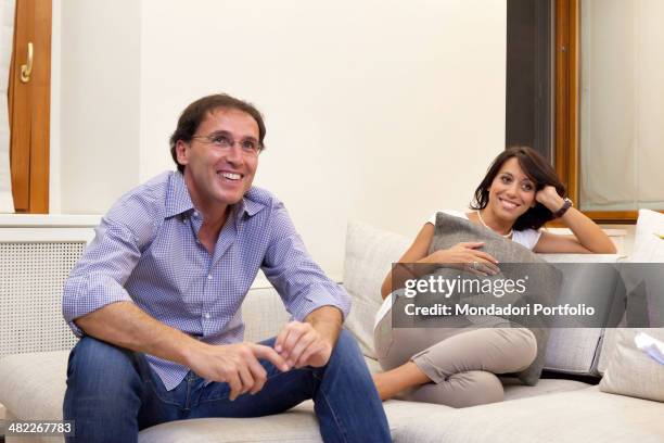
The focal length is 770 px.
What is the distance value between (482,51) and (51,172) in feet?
6.38

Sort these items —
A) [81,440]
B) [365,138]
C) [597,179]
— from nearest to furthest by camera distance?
[81,440]
[365,138]
[597,179]

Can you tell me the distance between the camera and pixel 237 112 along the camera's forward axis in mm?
1785

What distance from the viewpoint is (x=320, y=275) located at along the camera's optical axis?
177 centimetres

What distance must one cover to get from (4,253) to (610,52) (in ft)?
11.3

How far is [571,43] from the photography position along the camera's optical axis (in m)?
4.59

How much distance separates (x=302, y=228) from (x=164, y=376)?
138 cm

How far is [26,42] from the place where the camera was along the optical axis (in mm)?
2881

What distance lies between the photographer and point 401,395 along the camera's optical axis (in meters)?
2.02

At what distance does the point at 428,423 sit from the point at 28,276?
4.99 ft

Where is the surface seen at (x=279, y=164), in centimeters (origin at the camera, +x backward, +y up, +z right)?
(-288, 21, -20)

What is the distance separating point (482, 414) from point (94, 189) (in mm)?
1730

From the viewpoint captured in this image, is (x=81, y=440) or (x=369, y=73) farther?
(x=369, y=73)

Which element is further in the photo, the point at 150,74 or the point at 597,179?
the point at 597,179

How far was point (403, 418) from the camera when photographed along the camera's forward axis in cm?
174

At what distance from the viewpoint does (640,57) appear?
166 inches

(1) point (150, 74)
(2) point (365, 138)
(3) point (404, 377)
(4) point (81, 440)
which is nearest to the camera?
(4) point (81, 440)

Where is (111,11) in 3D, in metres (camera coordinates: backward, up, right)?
(-2.71, 0.74, -0.78)

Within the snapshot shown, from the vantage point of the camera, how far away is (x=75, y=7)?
9.45 ft

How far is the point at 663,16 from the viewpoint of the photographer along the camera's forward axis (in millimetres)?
4070

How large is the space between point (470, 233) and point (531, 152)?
0.42 meters

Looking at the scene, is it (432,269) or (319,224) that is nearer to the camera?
(432,269)

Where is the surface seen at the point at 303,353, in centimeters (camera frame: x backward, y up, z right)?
(-145, -25, -5)
